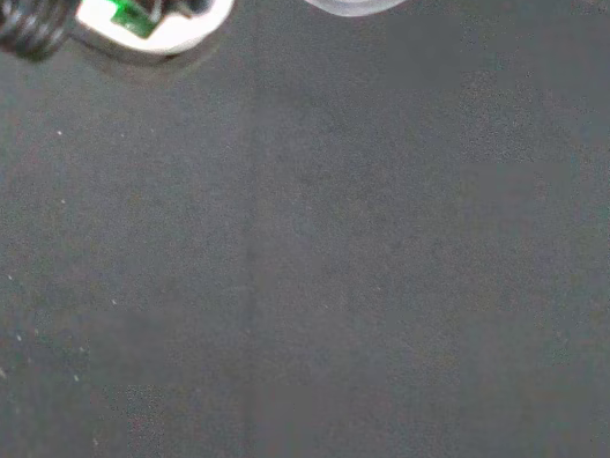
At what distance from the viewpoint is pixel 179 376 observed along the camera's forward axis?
11.76 inches

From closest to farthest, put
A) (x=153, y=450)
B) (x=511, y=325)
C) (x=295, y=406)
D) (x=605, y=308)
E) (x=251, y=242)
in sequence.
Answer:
(x=153, y=450), (x=295, y=406), (x=251, y=242), (x=511, y=325), (x=605, y=308)

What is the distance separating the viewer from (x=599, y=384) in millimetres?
386

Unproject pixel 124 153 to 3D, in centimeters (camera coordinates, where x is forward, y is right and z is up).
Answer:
(34.3, -8.7, 3.7)

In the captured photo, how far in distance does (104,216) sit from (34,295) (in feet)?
0.159

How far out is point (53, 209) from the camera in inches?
12.37

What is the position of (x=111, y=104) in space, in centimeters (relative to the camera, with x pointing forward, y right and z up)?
(35.4, -9.6, 6.2)

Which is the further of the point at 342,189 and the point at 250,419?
the point at 342,189

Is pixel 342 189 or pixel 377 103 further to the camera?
pixel 377 103

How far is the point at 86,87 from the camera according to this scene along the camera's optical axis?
0.354 metres

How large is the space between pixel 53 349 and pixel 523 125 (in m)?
0.335

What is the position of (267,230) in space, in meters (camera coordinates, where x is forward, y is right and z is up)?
(0.353, -0.019, -0.001)

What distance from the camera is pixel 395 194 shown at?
0.399 meters

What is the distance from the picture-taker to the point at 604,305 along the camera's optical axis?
0.419m

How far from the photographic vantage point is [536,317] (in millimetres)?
394

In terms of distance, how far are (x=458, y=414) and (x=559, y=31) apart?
0.348 meters

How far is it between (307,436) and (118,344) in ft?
0.295

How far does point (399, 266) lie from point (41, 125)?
0.625ft

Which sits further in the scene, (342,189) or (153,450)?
(342,189)

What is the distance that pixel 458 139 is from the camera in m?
0.444

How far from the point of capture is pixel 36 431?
0.268 metres

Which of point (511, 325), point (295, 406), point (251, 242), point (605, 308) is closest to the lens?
point (295, 406)

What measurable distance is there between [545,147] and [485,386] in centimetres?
19.2
